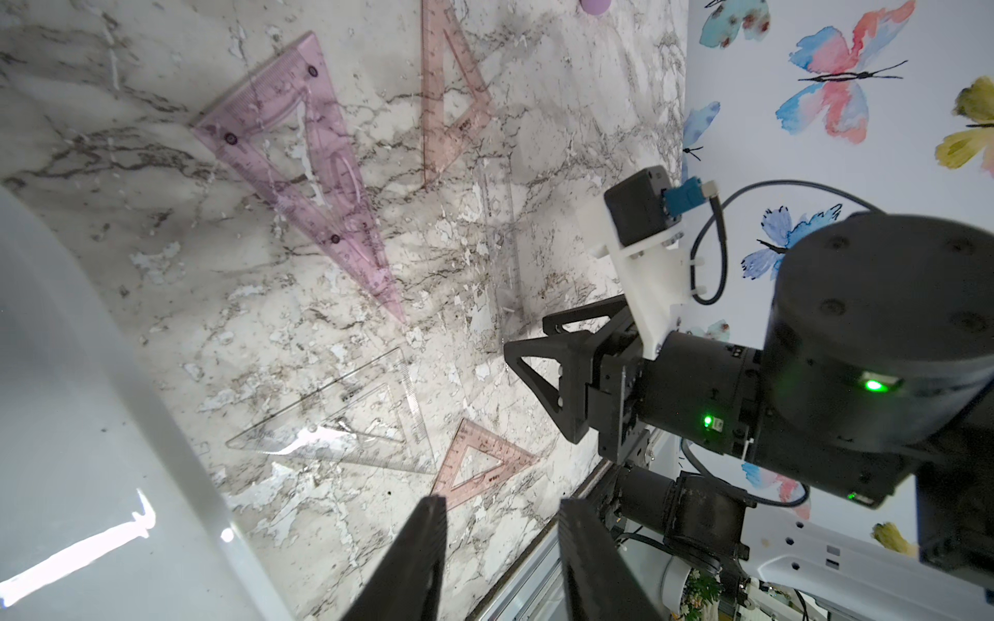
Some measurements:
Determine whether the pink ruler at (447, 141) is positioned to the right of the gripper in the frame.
No.
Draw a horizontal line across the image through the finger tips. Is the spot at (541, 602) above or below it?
Below.
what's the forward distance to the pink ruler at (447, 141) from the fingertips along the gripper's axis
173 millimeters.
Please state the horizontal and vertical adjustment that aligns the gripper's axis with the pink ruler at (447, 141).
Left by 33 millimeters; up by 82 millimeters.
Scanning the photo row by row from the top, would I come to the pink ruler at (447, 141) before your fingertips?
Yes.
